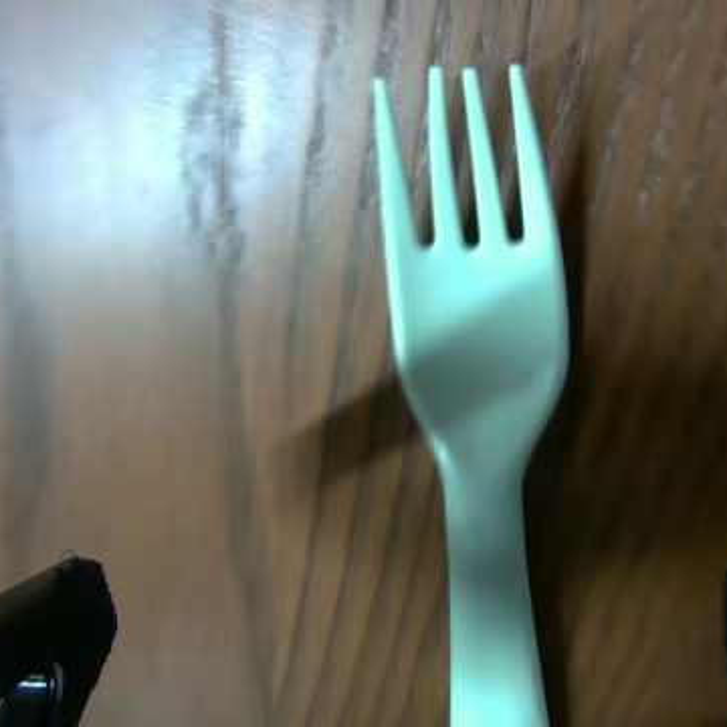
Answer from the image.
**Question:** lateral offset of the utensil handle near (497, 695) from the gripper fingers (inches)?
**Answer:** 0.7in to the right.

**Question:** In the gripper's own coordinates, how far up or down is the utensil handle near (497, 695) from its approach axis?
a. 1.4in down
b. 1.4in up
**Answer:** a

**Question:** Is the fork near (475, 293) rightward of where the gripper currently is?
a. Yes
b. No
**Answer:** a

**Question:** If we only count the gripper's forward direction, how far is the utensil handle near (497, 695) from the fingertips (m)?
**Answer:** 0.011m.

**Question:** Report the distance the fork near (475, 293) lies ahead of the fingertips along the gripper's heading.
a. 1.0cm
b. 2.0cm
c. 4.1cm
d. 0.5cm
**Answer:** b

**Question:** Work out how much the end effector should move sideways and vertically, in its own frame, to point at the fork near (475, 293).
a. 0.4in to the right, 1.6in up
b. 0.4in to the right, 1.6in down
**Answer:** a

